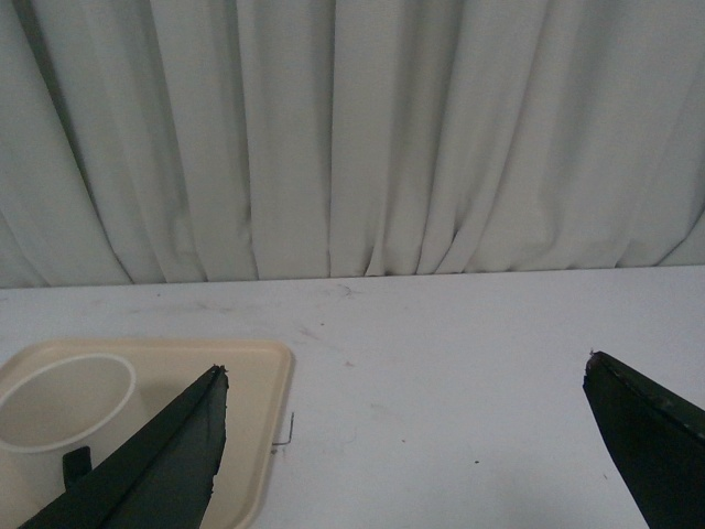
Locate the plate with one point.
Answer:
(259, 442)

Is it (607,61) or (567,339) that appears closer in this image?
(607,61)

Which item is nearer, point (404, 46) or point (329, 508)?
point (329, 508)

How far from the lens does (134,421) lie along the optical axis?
30.9 centimetres

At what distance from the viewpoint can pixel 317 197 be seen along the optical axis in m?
0.517

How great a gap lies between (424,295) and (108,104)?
42.1 cm

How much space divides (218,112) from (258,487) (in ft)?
1.154

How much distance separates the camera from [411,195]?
1.744 feet

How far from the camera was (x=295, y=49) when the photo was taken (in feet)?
1.375

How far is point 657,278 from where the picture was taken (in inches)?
24.29

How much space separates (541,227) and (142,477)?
583 mm

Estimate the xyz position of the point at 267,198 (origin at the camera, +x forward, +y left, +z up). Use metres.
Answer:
(0.508, 0.099, 0.082)

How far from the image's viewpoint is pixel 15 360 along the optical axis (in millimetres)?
470

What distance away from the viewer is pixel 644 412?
0.080 m

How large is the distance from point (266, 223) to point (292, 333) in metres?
0.136

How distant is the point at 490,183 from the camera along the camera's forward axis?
0.514 m

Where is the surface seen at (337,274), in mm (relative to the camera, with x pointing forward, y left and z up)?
(603, 21, -7)

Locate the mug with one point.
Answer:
(62, 413)

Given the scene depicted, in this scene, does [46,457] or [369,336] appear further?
[369,336]
